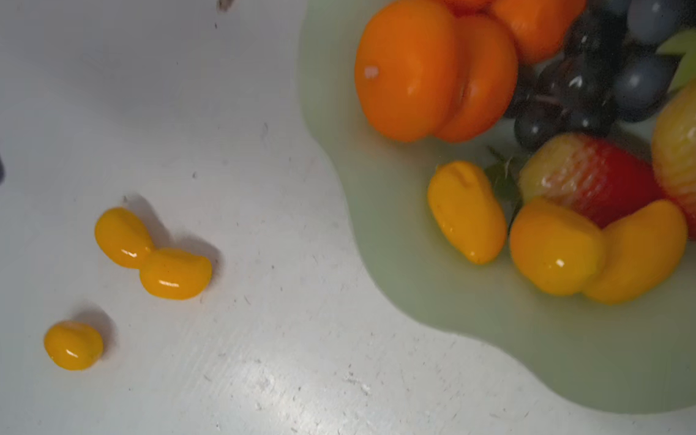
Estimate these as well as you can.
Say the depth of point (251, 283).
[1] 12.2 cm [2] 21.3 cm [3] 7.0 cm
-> 2
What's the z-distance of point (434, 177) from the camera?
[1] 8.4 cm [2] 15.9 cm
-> 2
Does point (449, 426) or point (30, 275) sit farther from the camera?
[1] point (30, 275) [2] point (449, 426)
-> 1
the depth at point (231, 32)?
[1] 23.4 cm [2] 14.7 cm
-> 1
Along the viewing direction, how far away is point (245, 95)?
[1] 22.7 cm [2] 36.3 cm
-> 1
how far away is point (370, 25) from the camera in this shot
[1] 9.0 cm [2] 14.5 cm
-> 2
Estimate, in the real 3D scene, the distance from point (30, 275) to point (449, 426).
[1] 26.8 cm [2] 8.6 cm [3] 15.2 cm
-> 1
